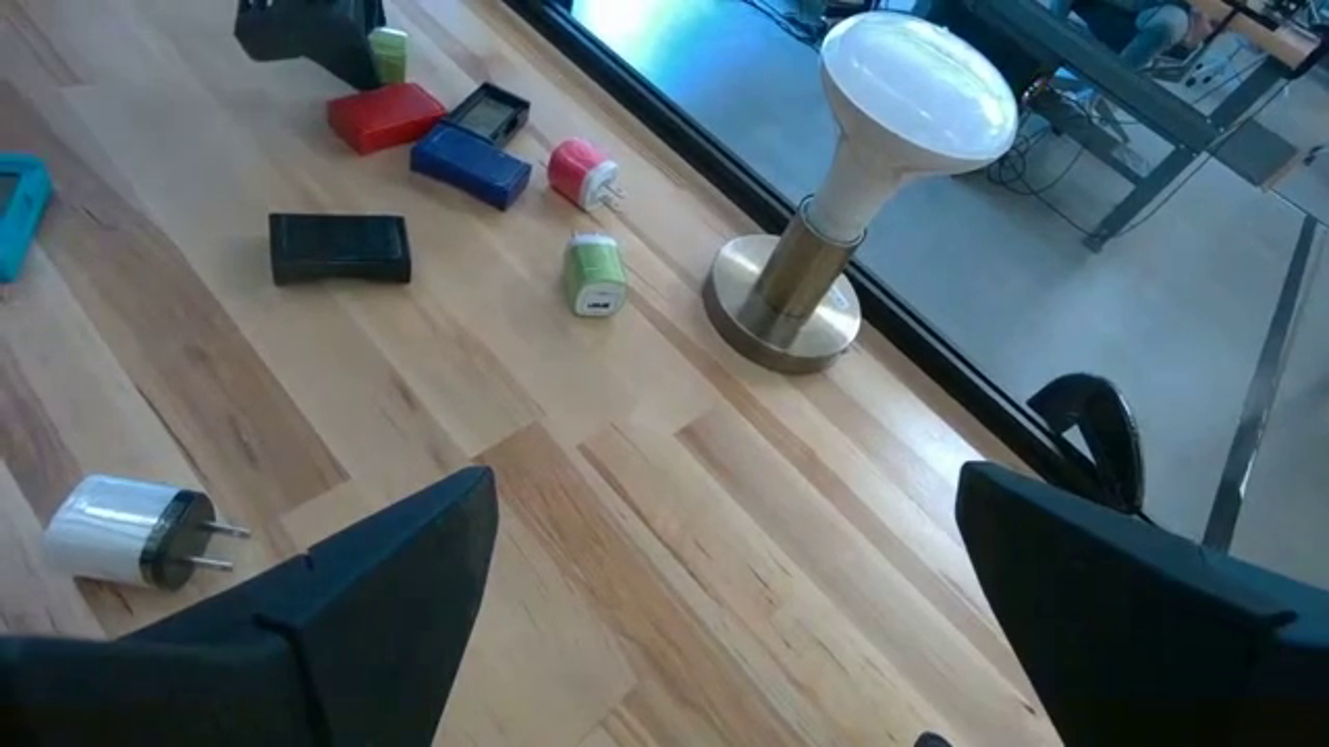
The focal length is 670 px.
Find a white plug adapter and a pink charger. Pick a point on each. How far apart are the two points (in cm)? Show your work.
White plug adapter: pixel (127, 528), depth ≈ 20.9 cm
Pink charger: pixel (578, 175), depth ≈ 41.0 cm
Gap across the image ≈ 20.3 cm
Depth gap = 41.0 - 20.9 = 20.1 cm
Total distance = √(gap across the image² + depth gap²) = √(20.3² + 20.1²) = 28.6 cm
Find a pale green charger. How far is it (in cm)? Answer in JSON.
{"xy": [597, 274], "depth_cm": 35.6}
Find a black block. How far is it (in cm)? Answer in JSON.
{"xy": [339, 247], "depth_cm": 32.4}
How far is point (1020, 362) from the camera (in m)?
2.080
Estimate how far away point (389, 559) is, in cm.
7.3
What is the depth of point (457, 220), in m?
0.385
